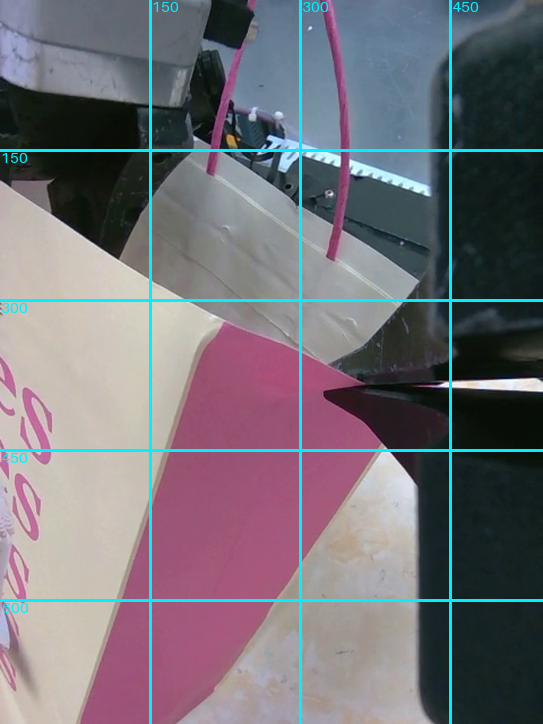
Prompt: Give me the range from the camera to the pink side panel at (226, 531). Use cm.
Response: 14.2 centimeters.

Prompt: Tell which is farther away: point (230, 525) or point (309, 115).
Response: Point (309, 115).

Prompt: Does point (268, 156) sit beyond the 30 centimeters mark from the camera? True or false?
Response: True.

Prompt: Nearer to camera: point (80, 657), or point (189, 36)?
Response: Point (189, 36).

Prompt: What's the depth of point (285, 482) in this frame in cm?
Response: 14.7 centimeters.

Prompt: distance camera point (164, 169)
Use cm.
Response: 17.1 centimeters.

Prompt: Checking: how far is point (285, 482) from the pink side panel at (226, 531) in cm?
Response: 2.3 centimeters.

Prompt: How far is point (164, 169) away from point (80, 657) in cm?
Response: 16.3 centimeters.

